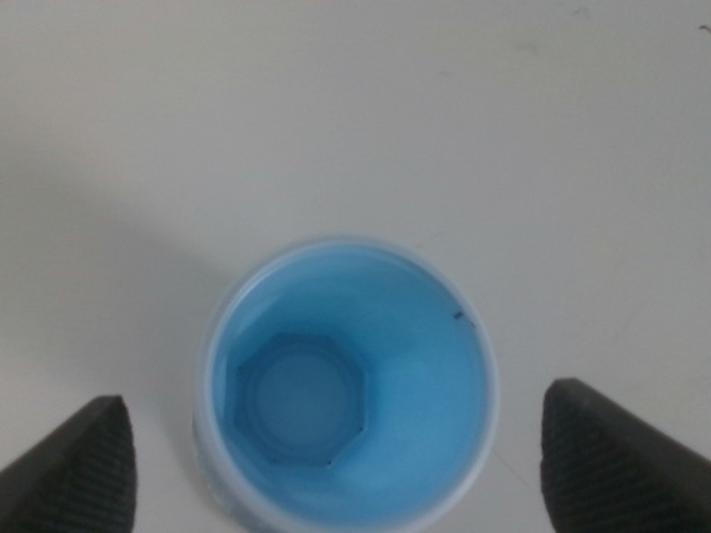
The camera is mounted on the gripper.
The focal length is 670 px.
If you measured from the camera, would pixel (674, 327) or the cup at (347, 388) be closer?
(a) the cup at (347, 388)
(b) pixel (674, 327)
(a)
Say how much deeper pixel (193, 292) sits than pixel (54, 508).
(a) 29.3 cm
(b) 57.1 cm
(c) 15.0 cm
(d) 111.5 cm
(c)
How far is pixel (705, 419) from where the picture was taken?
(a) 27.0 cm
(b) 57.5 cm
(a)
